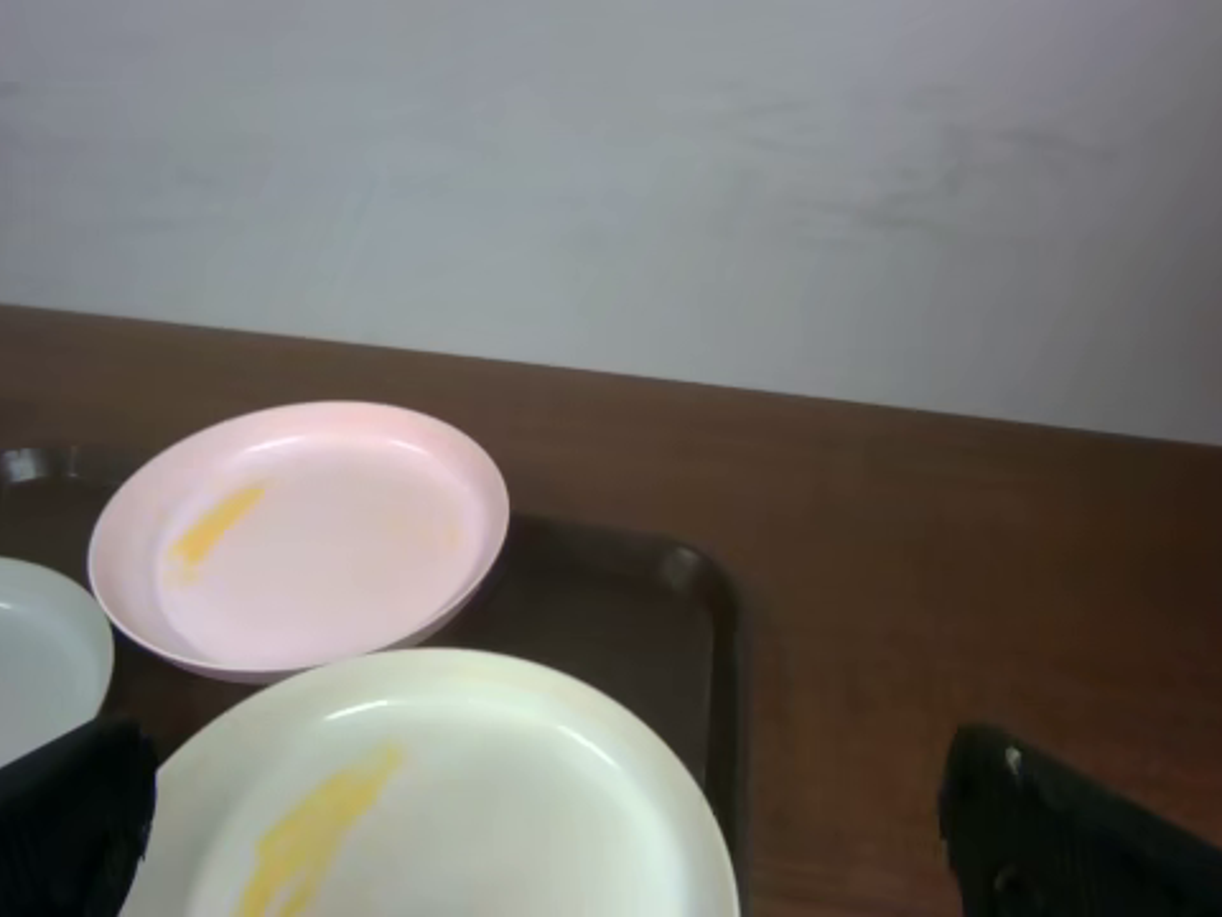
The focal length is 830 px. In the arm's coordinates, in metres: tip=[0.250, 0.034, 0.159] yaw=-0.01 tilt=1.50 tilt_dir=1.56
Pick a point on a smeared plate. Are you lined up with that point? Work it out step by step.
Smeared plate: at (428, 785)
Where the gripper would land if it went straight down: below the image
Gap right in the image ≈ -0.033 m
Gap up in the image ≈ 0.132 m
Image right, in the arm's axes = (cos(yaw), sin(yaw)) = (cos(-0.01), sin(-0.01)) = (1.000, -0.010)
Image up, in the arm's axes = (-sin(yaw), cos(yaw)) = (0.010, 1.000)
Move = gap right × image right + gap up × image up = -0.033 × (1.000, -0.010) + 0.132 × (0.010, 1.000) = (-0.032, 0.132) m
New position = tip + move = (0.250, 0.034) + (-0.032, 0.132) = (0.218, 0.166) m
Distance to move = √((-0.032)² + 0.132²) = 0.136 m
Lined up (within 0.02 m)? 0.136 ≥ 0.02, so no
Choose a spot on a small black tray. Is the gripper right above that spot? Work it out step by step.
Small black tray: at (604, 602)
Where the gripper would land if it went straight down: below the image
Gap right in the image ≈ 0.035 m
Gap up in the image ≈ 0.243 m
Image right, in the arm's axes = (cos(yaw), sin(yaw)) = (cos(-0.01), sin(-0.01)) = (1.000, -0.010)
Image up, in the arm's axes = (-sin(yaw), cos(yaw)) = (0.010, 1.000)
Move = gap right × image right + gap up × image up = 0.035 × (1.000, -0.010) + 0.243 × (0.010, 1.000) = (0.037, 0.243) m
New position = tip + move = (0.250, 0.034) + (0.037, 0.243) = (0.287, 0.277) m
Distance to move = √(0.037² + 0.243²) = 0.246 m
Lined up (within 0.02 m)? 0.246 ≥ 0.02, so no
